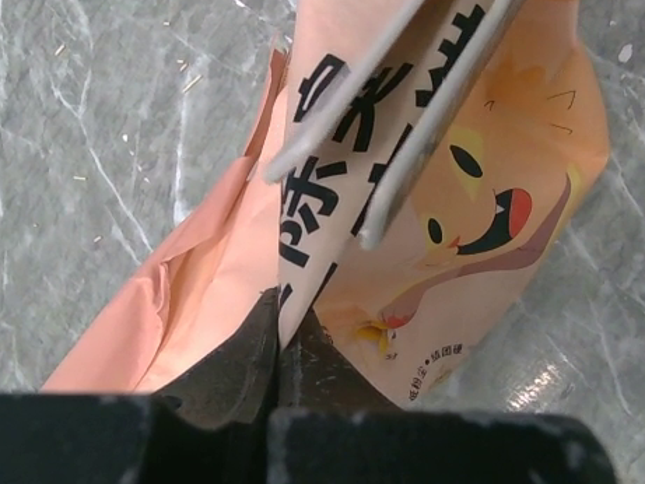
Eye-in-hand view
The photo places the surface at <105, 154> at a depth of 32.3 cm.
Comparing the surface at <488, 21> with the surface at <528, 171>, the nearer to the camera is the surface at <488, 21>.
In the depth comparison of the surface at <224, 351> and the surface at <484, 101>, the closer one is the surface at <224, 351>.
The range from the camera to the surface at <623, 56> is 24.8 cm.
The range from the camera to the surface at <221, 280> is 16.9 cm.
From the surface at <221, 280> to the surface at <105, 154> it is 19.3 cm.
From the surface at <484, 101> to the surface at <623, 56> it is 11.8 cm.
